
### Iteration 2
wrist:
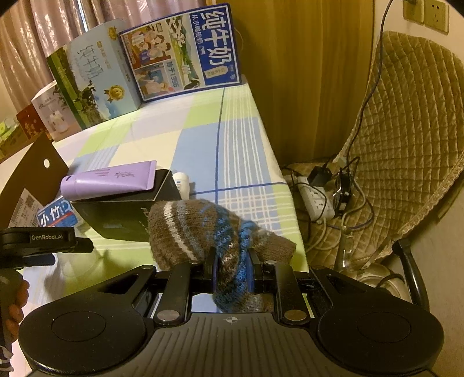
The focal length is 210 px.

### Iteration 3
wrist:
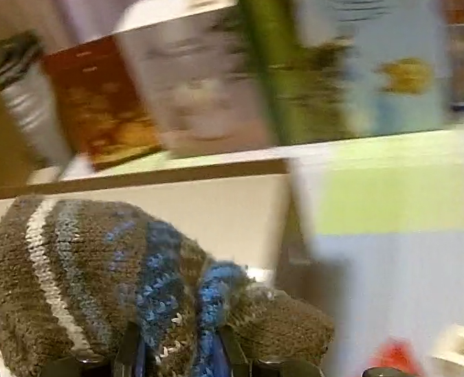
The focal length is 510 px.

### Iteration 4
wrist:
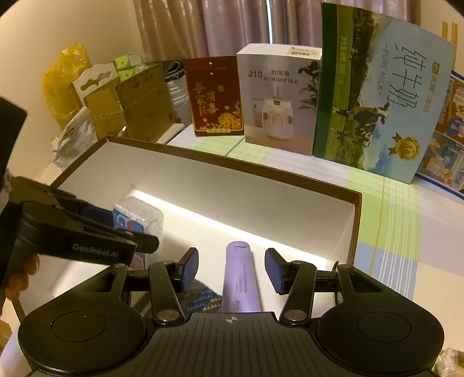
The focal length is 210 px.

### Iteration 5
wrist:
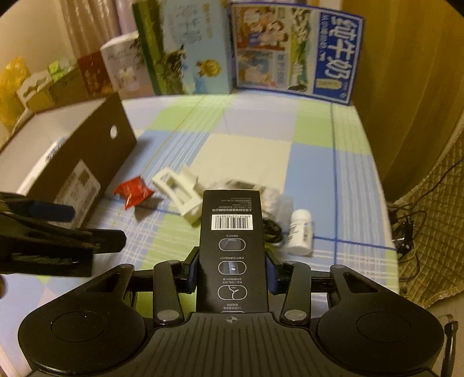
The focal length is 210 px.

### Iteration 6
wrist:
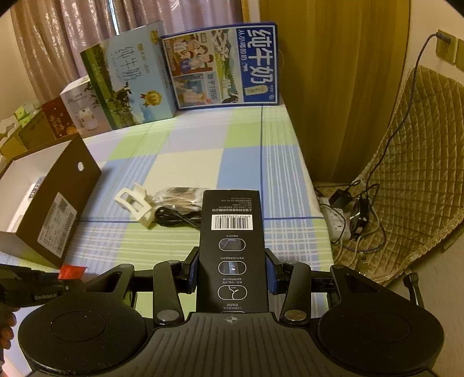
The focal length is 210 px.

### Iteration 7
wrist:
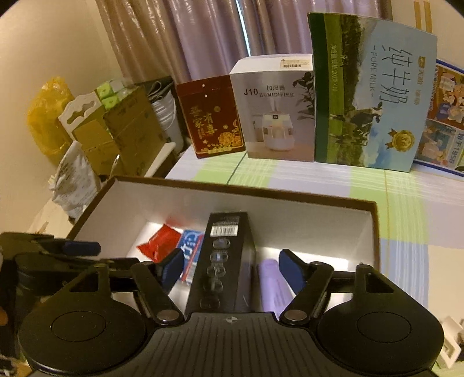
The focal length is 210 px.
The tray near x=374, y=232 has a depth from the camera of 158 millimetres.
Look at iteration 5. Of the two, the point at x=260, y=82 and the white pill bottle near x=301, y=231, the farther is the point at x=260, y=82.
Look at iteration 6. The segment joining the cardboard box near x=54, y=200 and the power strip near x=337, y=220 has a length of 720 millimetres.
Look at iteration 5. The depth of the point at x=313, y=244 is 243 millimetres.
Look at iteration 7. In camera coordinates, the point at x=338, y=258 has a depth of 255 millimetres.
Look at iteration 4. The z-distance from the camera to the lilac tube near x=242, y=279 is 215 millimetres.
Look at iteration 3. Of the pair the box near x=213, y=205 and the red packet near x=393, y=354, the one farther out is the box.
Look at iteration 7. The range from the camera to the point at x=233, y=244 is 212 millimetres.
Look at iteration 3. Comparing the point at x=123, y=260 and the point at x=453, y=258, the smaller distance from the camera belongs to the point at x=123, y=260.
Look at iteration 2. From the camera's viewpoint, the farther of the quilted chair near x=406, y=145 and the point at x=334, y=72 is the point at x=334, y=72.
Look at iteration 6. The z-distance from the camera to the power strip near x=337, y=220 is 612 millimetres.
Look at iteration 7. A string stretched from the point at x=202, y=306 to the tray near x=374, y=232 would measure 161 millimetres.
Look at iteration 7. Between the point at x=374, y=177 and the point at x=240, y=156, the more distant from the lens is the point at x=240, y=156.
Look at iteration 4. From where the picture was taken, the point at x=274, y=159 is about 384 millimetres away.
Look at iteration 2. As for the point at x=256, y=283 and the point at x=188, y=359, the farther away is the point at x=256, y=283.
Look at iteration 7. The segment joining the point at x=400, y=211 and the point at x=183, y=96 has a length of 436 millimetres.
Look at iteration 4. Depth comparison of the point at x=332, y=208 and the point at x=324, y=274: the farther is the point at x=332, y=208.
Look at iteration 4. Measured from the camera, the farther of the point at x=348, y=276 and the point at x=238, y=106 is the point at x=238, y=106.
